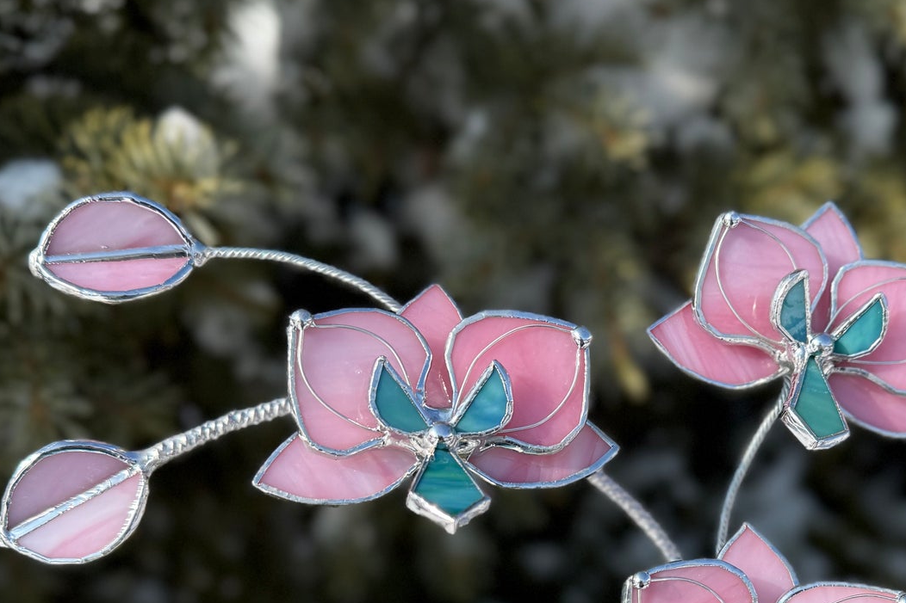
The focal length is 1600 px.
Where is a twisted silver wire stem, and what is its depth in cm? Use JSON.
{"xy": [299, 265], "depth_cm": 45.5}
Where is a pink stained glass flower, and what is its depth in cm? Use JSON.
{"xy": [433, 409], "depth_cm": 45.2}
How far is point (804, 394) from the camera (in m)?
0.479
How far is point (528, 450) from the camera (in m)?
0.454
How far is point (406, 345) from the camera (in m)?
0.455
